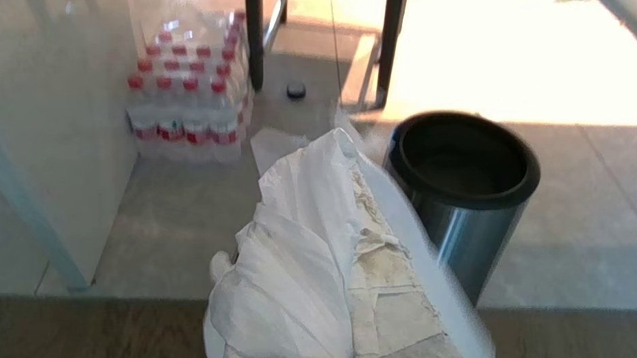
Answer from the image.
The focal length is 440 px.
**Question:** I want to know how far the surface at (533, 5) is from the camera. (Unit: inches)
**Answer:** It's roughly 69.8 in from the lens.

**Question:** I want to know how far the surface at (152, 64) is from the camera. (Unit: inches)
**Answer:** It's roughly 39.1 in from the lens.

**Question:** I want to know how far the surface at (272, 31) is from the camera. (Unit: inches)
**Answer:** It's roughly 58.4 in from the lens.

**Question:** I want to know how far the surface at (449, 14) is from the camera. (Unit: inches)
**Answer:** It's roughly 66.8 in from the lens.

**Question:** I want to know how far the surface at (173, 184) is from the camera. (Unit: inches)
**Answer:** It's roughly 40.1 in from the lens.

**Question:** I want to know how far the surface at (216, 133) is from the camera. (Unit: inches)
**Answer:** It's roughly 39.7 in from the lens.

